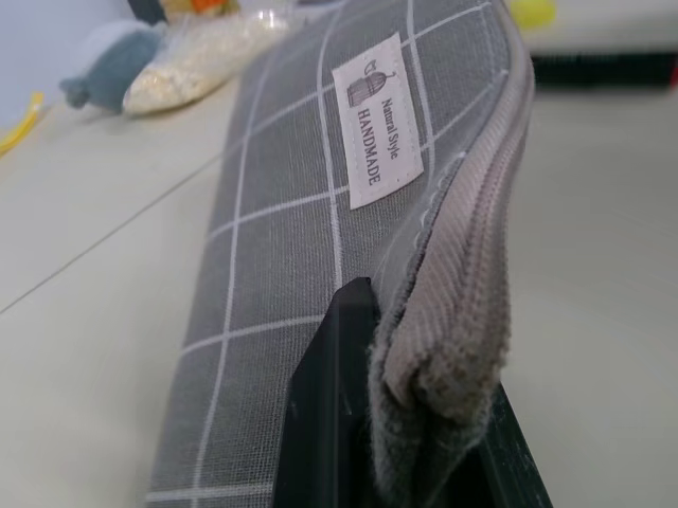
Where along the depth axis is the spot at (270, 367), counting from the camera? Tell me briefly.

The distance from the camera to the spot at (270, 367) is 10.4 cm.

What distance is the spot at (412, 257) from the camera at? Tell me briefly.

In camera coordinates, the spot at (412, 257) has a depth of 6.3 cm.

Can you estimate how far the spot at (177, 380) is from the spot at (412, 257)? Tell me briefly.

As the crow flies, the spot at (412, 257) to the spot at (177, 380) is 9.3 cm.

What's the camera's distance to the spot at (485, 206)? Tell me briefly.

The spot at (485, 206) sits 6.4 cm from the camera.

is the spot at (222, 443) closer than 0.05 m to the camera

no

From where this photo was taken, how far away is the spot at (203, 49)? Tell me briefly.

From the viewpoint of this photo, the spot at (203, 49) is 36.7 cm away.

